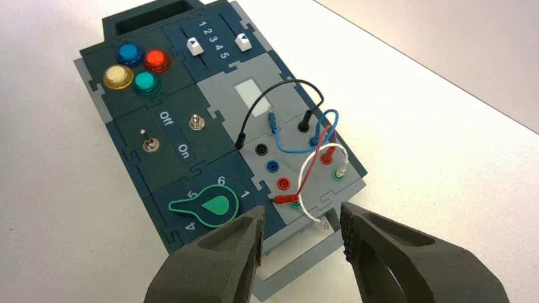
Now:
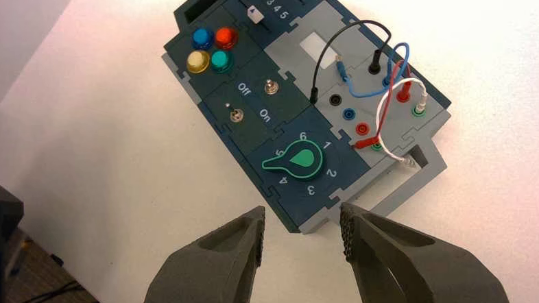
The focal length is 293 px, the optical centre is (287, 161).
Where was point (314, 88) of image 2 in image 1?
[242, 134]
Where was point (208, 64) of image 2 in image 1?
[130, 82]
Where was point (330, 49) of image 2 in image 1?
[265, 99]
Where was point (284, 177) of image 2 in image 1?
[192, 223]
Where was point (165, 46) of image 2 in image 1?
[82, 51]
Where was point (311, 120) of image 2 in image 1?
[233, 165]
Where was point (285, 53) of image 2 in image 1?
[219, 91]
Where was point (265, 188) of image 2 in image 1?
[167, 233]
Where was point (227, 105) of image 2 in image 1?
[142, 131]
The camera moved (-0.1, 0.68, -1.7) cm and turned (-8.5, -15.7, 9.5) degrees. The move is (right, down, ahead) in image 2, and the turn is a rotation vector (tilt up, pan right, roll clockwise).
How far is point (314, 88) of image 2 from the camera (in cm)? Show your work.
Match in image 1: (242, 134)
Lens distortion: small
With the camera's turn undone = (242, 134) rotated by (8.5, 15.7, -9.5) degrees = (315, 91)
Disparity in y = 91 - 88 = 3 px, too small to triangulate
Depth: about 32.6 cm
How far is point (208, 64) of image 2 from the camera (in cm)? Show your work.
Match in image 1: (130, 82)
Lens distortion: small
With the camera's turn undone = (130, 82) rotated by (8.5, 15.7, -9.5) degrees = (204, 64)
Disparity in x = 204 - 208 = -4 px, too small to triangulate
Depth: about 37.7 cm
